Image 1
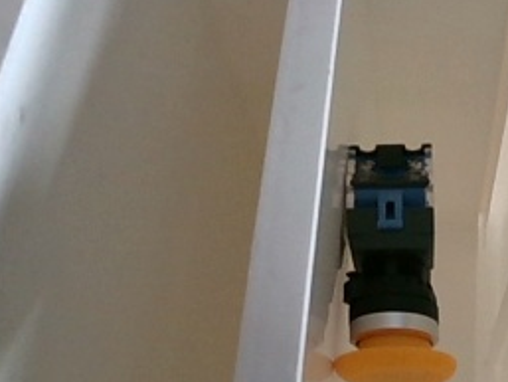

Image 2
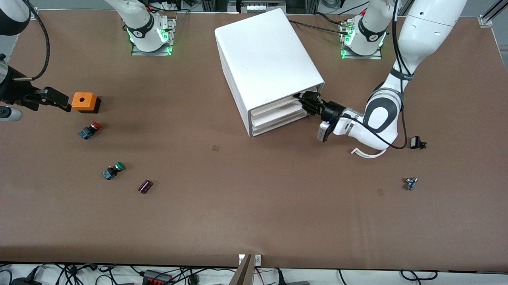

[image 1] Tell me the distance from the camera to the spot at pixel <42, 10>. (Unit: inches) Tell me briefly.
Somewhere near 6.8 inches.
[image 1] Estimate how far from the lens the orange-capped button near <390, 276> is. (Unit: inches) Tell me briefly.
Roughly 9.5 inches.
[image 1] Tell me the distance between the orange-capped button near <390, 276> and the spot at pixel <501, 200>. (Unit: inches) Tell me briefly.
Roughly 4.8 inches in a straight line.
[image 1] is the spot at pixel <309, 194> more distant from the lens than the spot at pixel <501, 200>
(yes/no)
no
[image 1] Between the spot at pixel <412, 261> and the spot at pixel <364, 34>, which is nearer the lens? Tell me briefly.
That's the spot at pixel <412, 261>.
